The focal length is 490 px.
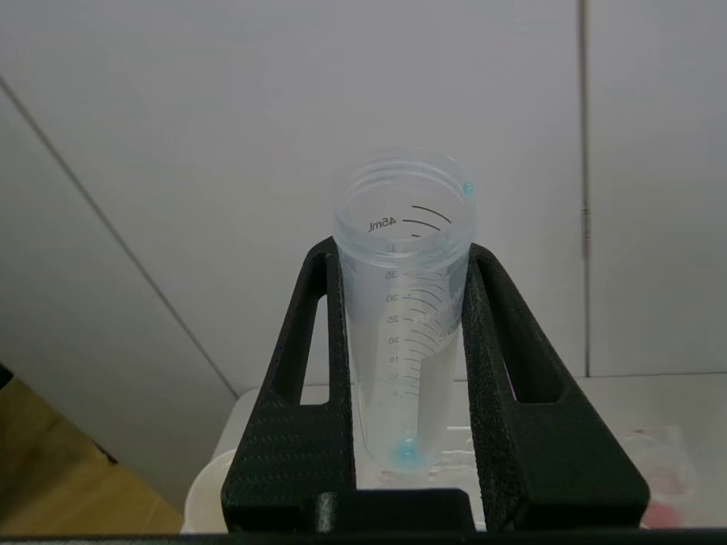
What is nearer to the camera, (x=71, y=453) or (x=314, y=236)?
(x=314, y=236)

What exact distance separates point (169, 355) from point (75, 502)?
138.3cm

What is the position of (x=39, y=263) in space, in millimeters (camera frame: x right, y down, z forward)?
(-365, -11, 545)

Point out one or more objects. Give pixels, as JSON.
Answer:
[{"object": "clear graduated tube", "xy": [404, 319]}]

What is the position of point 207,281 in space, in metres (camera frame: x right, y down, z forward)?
(-0.157, 0.010, 0.490)

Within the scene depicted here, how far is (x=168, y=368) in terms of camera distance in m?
0.642

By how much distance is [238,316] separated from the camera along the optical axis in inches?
20.26

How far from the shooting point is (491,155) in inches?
13.37

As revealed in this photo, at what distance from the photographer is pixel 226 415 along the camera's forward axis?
69.7cm

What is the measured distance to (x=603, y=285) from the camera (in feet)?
1.303

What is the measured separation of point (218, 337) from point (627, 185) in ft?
1.401

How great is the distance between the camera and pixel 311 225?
16.29 inches

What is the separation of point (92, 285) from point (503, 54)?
490mm

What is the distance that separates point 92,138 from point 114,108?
43 mm

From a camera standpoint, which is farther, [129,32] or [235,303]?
[235,303]

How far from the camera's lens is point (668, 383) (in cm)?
46.3

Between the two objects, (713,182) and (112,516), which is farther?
(112,516)

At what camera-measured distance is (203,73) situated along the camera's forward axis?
0.336 metres
